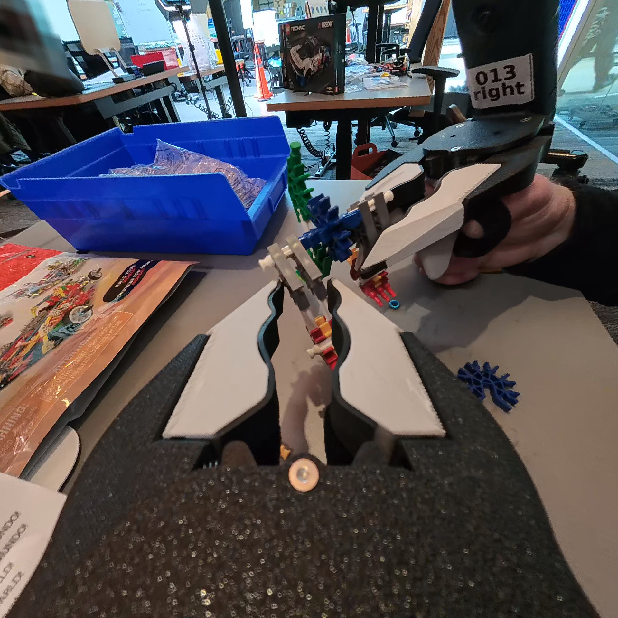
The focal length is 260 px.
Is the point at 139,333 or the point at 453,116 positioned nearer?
the point at 139,333

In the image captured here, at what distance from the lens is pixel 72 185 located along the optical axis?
27.6 centimetres

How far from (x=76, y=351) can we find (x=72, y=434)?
0.216ft

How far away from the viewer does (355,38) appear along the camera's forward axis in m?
3.507

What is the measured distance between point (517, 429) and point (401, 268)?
0.172 meters

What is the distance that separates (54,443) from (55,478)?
0.089 feet

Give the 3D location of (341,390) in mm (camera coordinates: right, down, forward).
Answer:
(9, 23, 73)

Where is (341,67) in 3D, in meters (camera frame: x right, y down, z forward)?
(0.151, -1.126, 1.210)

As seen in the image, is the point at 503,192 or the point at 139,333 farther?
the point at 139,333

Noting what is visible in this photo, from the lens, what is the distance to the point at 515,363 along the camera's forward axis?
0.653 feet

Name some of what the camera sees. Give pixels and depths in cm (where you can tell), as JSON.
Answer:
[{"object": "small blue ring", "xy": [395, 304]}, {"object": "blue bin", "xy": [140, 214], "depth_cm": 29.7}, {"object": "toy model", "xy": [331, 230], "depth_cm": 14.0}, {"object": "bench", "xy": [501, 334], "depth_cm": 21.7}, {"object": "loose blue connector", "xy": [488, 384], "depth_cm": 18.4}]

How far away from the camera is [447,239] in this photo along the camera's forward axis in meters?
0.170

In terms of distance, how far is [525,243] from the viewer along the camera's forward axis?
213mm

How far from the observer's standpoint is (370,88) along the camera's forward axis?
1271mm

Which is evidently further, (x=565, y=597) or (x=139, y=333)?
(x=139, y=333)

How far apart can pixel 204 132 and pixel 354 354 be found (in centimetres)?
46.8

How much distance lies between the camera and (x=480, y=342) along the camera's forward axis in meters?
0.214

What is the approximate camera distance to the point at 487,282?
0.258 meters
